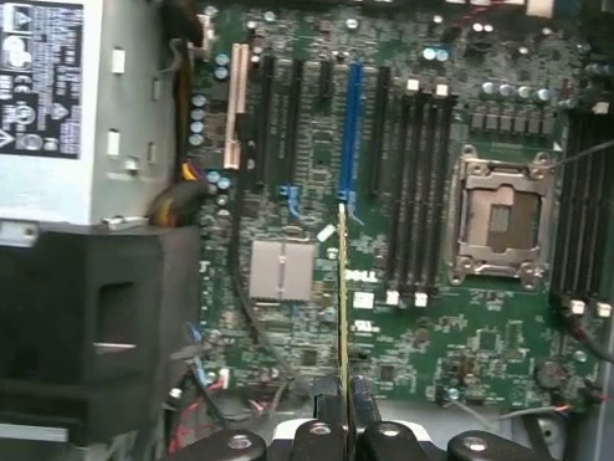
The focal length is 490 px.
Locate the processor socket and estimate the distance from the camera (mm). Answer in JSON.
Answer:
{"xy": [501, 221], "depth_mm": 359}

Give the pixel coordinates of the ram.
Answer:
[343, 297]

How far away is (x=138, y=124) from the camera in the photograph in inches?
10.59

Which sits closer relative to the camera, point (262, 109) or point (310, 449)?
point (310, 449)

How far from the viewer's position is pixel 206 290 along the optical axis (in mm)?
361

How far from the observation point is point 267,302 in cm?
35.8

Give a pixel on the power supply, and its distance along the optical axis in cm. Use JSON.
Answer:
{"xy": [27, 71], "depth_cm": 20.5}

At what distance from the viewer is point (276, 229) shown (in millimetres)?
359

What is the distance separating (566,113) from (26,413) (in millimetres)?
386

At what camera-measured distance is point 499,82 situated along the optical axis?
354 mm

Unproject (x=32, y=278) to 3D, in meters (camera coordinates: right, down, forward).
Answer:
(-0.118, 0.021, 0.210)

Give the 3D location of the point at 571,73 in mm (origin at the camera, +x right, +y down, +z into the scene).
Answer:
(194, -115, 355)

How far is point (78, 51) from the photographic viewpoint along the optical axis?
0.205 metres

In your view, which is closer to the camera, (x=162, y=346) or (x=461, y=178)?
(x=162, y=346)

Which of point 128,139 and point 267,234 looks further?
point 267,234

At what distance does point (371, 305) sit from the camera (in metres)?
0.363

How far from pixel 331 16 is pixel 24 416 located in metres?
0.307

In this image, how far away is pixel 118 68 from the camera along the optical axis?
22.9 cm

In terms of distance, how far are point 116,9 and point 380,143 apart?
7.72 inches

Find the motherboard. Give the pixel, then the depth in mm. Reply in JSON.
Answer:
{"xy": [313, 332], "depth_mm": 365}

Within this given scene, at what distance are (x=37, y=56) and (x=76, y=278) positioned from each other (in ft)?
0.313
